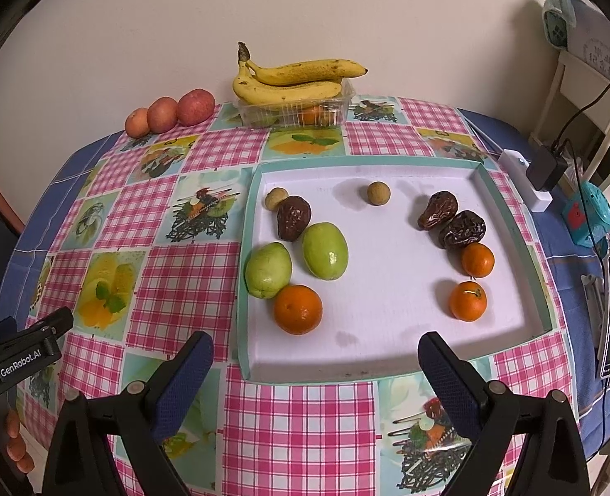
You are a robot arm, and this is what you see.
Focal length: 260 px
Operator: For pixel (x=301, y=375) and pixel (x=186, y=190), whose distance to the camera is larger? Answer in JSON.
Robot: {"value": "pixel (x=186, y=190)"}
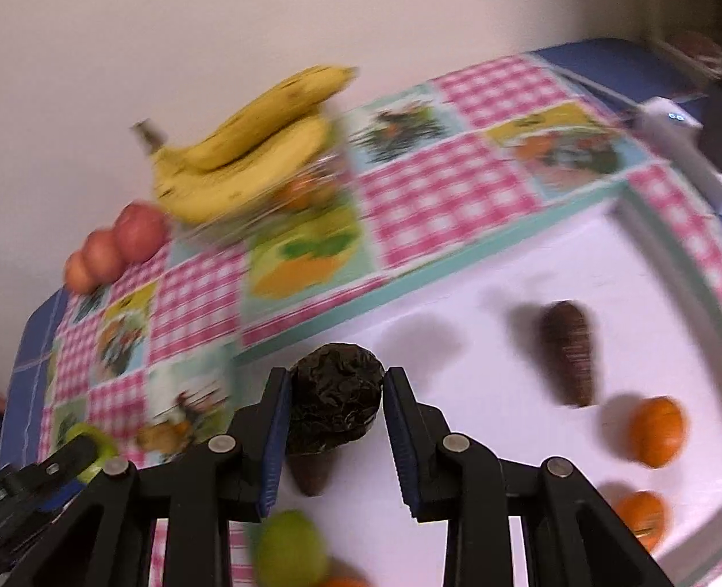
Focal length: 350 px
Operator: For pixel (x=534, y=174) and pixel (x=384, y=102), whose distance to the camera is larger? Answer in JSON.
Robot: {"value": "pixel (x=384, y=102)"}
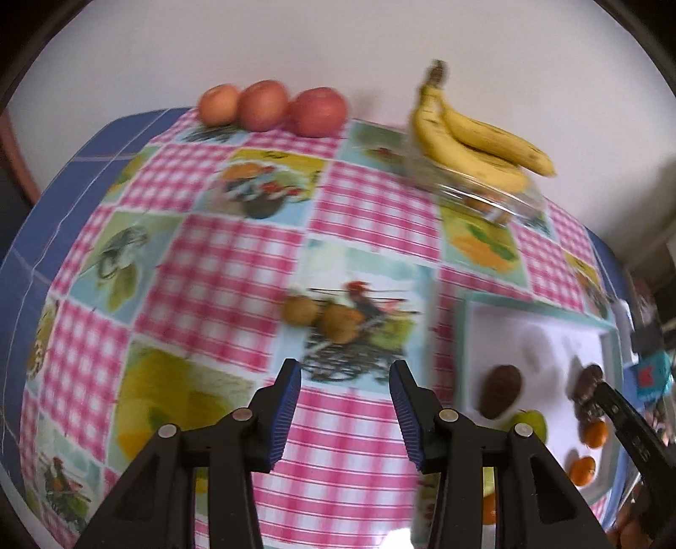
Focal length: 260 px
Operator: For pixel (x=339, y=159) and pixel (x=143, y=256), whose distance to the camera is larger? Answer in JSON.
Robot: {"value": "pixel (x=339, y=159)"}
